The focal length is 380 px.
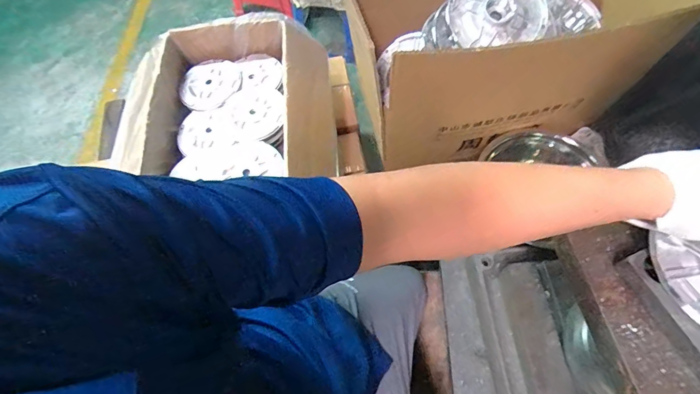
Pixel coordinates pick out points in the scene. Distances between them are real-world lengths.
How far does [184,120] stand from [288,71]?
0.242 meters

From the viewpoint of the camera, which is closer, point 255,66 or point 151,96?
point 151,96

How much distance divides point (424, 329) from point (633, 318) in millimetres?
663

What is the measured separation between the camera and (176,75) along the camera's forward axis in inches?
32.81

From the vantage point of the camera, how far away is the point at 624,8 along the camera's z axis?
2.285 ft

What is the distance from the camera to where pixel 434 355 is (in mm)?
954

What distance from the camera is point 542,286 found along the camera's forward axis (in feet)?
1.957

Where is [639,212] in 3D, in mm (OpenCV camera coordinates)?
(236, 12, 314)

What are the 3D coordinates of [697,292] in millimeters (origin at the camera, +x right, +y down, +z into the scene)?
(293, 80, 324)

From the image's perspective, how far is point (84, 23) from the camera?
2.004m

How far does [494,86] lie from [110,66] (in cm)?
196.4

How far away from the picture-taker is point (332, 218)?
0.958 feet

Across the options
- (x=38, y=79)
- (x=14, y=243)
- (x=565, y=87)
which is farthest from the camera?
(x=38, y=79)

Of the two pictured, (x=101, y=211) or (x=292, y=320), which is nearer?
(x=101, y=211)

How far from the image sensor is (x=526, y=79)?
598 millimetres

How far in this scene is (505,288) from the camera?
1.998 ft

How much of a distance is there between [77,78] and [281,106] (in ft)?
5.167

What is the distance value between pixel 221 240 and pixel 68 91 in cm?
207.1

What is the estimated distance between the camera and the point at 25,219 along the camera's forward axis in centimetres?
18.4

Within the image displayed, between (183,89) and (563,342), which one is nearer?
(563,342)

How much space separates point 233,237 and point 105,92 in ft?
6.382

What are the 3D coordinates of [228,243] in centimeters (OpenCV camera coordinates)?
(-7.8, 3.0, 24.6)

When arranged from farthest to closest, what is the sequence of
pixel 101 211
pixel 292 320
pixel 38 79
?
pixel 38 79, pixel 292 320, pixel 101 211
